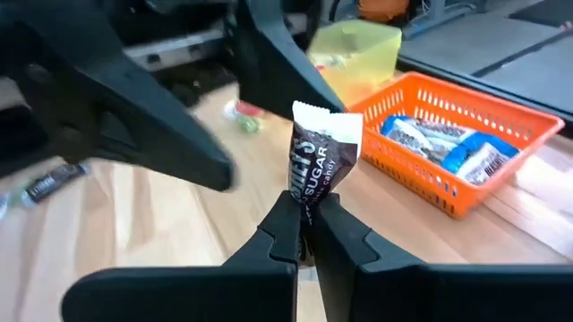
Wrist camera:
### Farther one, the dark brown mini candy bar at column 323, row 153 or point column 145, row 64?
Point column 145, row 64

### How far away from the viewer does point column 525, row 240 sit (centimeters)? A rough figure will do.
Approximately 22 cm

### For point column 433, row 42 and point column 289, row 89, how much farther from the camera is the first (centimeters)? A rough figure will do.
Approximately 223 cm

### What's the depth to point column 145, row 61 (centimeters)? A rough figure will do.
Approximately 13 cm

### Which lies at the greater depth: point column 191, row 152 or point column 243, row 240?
Point column 243, row 240

